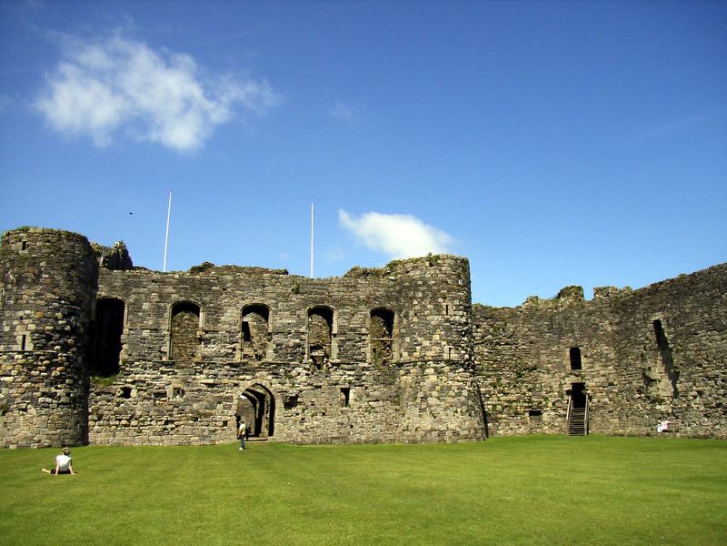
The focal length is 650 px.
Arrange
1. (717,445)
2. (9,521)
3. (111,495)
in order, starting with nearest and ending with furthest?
1. (9,521)
2. (111,495)
3. (717,445)

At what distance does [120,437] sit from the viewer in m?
27.1

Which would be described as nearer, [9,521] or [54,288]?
[9,521]

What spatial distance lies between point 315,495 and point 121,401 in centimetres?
1651

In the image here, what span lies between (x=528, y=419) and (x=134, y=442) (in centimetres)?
1856

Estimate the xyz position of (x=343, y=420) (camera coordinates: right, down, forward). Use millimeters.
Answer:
(-923, 6664, 29500)

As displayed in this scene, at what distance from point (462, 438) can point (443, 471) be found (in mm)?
11168

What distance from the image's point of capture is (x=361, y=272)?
33.5 metres

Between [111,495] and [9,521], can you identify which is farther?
[111,495]

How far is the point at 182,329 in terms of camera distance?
3106 centimetres

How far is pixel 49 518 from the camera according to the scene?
37.8 feet

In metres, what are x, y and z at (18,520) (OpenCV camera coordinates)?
(-6.01, 4.30, 11.40)

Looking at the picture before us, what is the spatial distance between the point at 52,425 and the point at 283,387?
9328 millimetres

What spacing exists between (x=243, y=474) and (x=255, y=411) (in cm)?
2472

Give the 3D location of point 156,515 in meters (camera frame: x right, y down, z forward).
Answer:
(-3.72, 4.35, 11.75)

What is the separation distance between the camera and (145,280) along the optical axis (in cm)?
2908

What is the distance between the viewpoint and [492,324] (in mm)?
33281

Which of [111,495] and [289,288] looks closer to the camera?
[111,495]

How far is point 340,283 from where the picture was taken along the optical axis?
31.2 meters

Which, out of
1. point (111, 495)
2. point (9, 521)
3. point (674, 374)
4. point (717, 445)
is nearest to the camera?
point (9, 521)

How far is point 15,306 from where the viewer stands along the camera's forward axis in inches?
1025

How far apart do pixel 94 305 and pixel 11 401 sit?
16.7 ft

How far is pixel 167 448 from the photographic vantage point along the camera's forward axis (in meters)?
26.5
